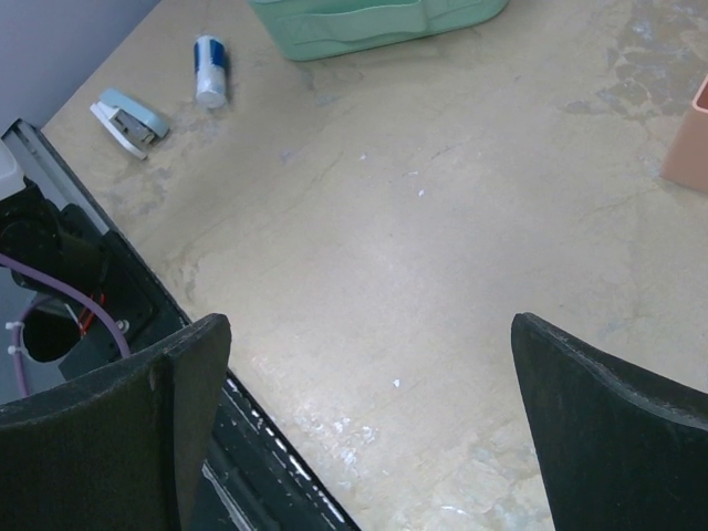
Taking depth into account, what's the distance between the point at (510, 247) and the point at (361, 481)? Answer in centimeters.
My estimate is 21.8 cm.
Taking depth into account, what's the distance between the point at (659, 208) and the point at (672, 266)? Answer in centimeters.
My estimate is 4.6 cm.
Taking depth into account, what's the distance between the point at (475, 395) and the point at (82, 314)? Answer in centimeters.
My estimate is 39.6 cm.
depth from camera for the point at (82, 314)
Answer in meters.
It's roughly 0.497 m from the lens.
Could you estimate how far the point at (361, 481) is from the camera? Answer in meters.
Roughly 0.365 m.
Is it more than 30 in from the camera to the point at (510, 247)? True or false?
False.
